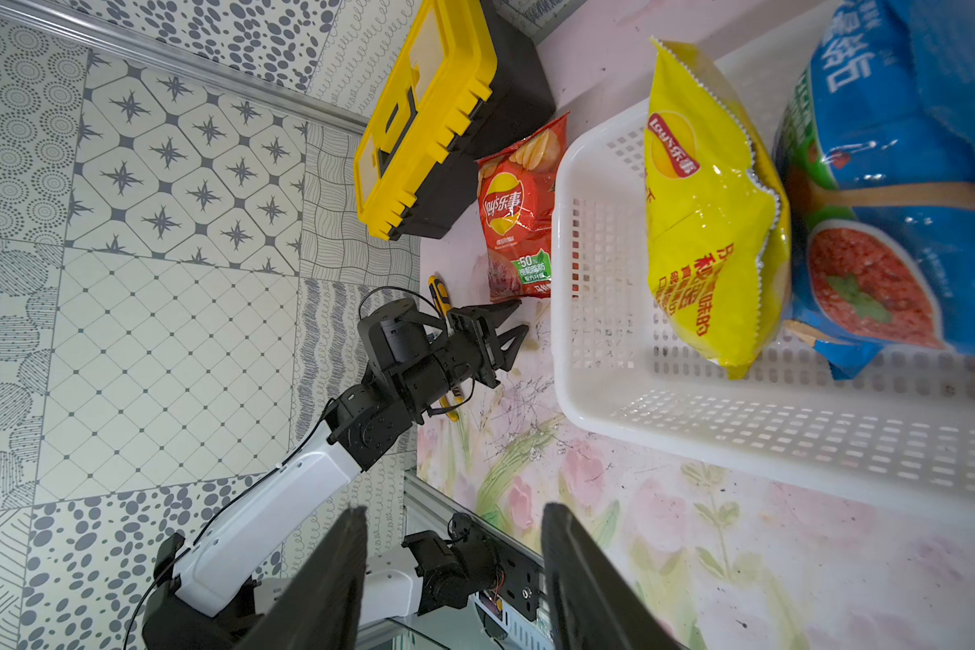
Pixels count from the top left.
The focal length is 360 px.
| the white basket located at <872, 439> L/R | Right |
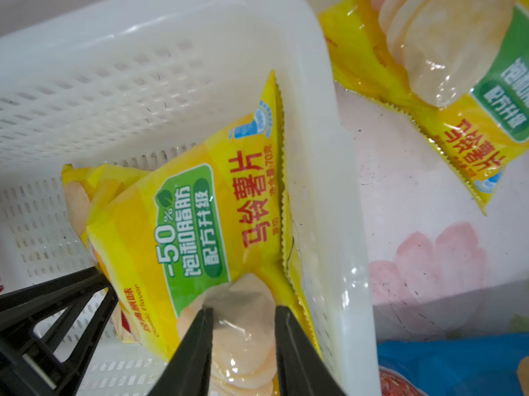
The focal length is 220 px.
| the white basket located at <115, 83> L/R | Left |
